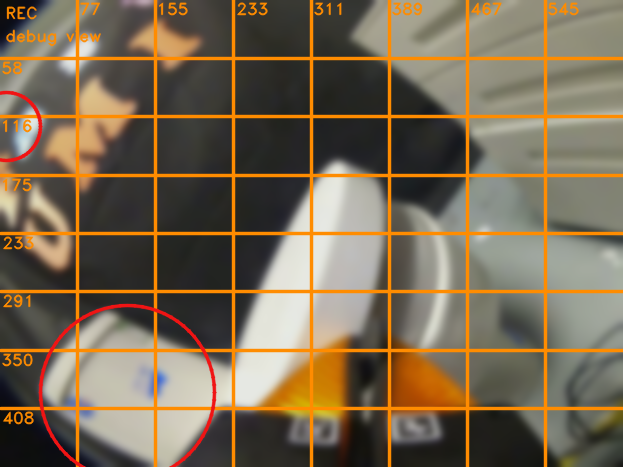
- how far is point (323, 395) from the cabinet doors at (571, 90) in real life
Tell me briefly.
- ~329 mm
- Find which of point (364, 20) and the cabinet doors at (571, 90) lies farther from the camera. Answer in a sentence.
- It would be point (364, 20).
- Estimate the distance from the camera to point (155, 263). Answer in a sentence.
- Point (155, 263) sits about 924 mm away.
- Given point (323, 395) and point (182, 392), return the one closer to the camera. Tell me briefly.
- Closer: point (323, 395)
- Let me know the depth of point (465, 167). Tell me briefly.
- Looks like 921 mm.
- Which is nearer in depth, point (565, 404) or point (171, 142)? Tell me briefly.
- Point (565, 404), it seems.
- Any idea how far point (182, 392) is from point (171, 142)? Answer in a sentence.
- It comes to 806 mm.
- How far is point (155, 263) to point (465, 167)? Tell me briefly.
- Around 1195 mm, point to point.
